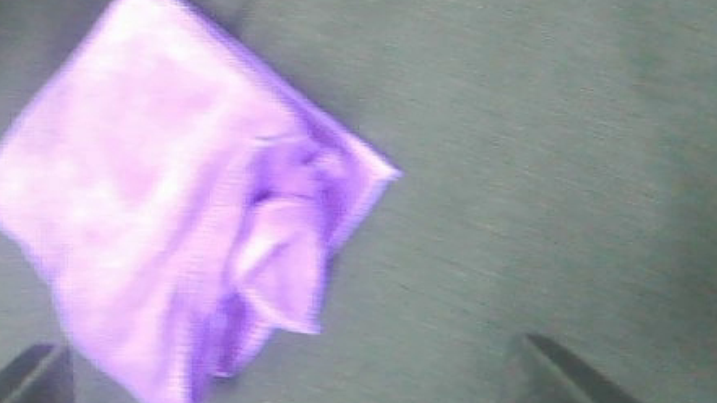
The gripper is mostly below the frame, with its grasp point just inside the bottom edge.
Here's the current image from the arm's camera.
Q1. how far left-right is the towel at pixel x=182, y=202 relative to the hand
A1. left 39 millimetres

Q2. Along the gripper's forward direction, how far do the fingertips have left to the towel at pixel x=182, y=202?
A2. about 236 millimetres

